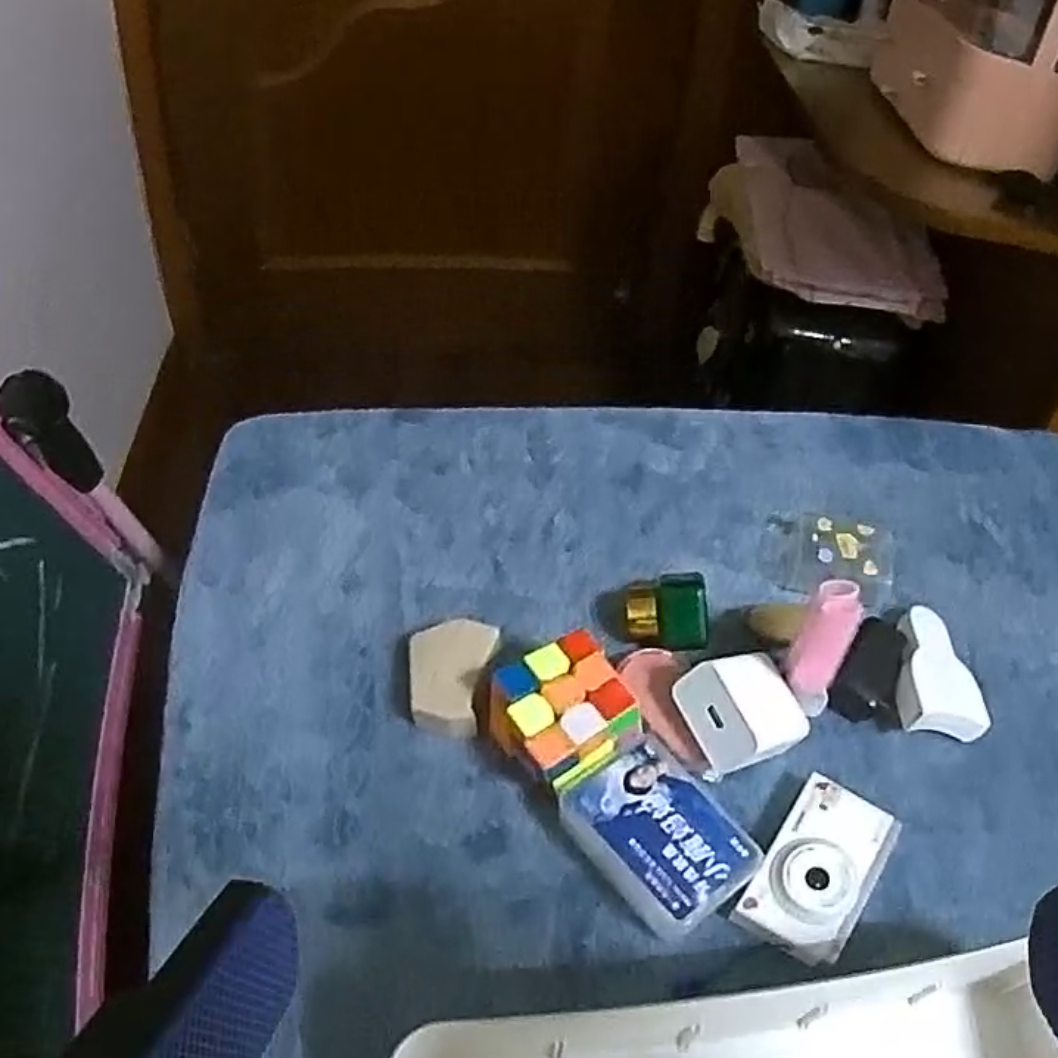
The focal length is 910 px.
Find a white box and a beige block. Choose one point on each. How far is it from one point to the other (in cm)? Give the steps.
White box: at (738, 712), depth ≈ 43.8 cm
Beige block: at (445, 672), depth ≈ 45.4 cm
Gap in the image plane ≈ 14.9 cm
Depth gap = 45.4 − 43.8 = 1.6 cm
Straight-line distance = √(gap in the image plane² + depth gap²) = √(14.9² + 1.6²) = 15.0 cm
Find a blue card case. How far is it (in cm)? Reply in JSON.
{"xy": [663, 837], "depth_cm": 41.3}
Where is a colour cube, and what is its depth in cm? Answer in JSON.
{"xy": [559, 690], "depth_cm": 42.4}
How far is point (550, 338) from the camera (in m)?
1.565
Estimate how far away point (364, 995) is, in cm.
38.0
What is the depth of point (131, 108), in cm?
103.4
